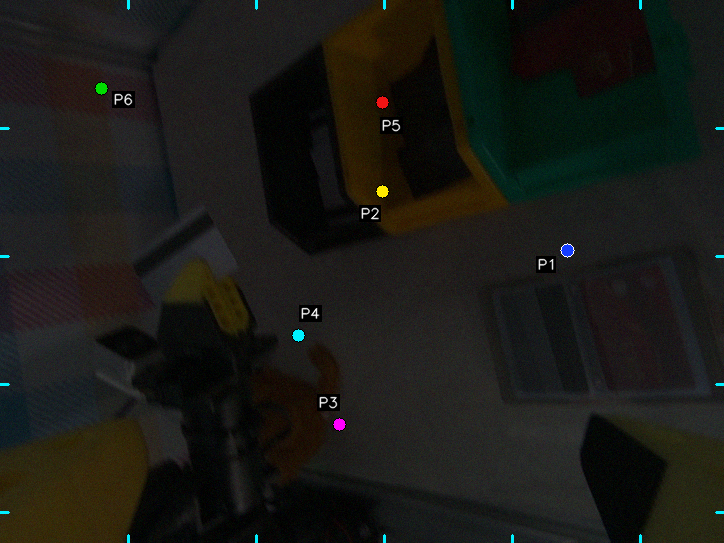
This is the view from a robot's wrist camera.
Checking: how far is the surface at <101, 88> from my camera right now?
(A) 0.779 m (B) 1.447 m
A
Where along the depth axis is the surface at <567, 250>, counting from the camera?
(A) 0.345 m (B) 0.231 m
A
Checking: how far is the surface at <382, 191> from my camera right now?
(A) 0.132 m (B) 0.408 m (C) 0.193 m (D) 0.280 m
B
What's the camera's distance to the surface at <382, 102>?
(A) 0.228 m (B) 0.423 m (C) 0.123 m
B
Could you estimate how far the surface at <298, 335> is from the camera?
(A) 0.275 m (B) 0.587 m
B
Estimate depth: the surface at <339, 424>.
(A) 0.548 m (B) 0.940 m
A
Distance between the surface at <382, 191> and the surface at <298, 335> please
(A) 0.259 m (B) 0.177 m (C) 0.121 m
A
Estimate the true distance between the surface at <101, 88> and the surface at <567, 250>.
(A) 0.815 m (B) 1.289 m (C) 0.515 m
A
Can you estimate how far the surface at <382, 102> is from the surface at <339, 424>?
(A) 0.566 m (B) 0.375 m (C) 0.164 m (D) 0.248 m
B
